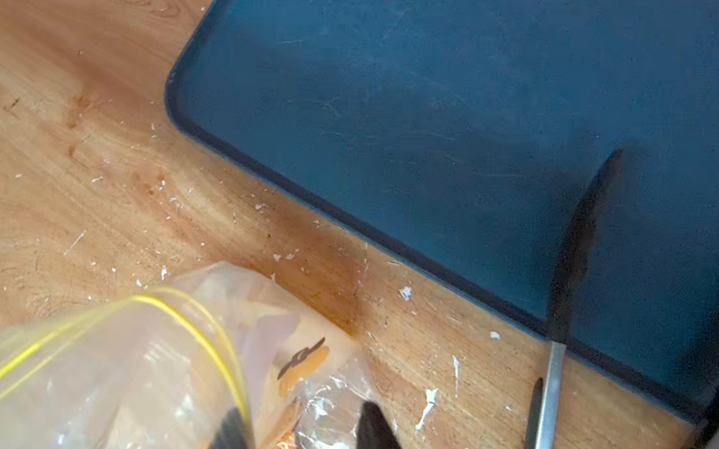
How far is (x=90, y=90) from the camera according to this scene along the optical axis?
1.002ft

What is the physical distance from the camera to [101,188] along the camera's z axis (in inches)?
11.40

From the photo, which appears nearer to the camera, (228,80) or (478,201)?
(478,201)

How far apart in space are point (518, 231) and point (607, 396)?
0.086 m

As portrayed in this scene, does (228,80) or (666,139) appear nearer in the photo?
(666,139)

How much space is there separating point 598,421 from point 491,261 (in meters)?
0.086

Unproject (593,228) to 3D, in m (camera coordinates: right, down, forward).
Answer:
(0.125, 0.000, 0.258)

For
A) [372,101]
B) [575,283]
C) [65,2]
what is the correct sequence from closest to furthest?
[575,283]
[372,101]
[65,2]

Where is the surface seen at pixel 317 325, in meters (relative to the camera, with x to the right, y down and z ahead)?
(-0.026, 0.053, 0.259)

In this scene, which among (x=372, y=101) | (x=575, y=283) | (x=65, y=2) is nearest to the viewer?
(x=575, y=283)

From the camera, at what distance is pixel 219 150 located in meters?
0.285

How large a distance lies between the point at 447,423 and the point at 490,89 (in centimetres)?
18.1

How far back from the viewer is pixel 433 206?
0.878 feet

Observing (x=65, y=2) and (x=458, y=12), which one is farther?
(x=65, y=2)

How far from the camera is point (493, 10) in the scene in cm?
28.8

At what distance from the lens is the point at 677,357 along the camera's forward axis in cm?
24.8

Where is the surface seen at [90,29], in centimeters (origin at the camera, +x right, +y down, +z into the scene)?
(-21.6, -14.6, 31.7)

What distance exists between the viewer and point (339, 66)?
28.8cm

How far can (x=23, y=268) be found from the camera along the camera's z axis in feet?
0.925

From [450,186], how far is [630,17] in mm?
149

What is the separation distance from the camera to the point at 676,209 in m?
0.260

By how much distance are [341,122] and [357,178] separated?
0.037 m

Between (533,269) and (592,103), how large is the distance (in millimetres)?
100
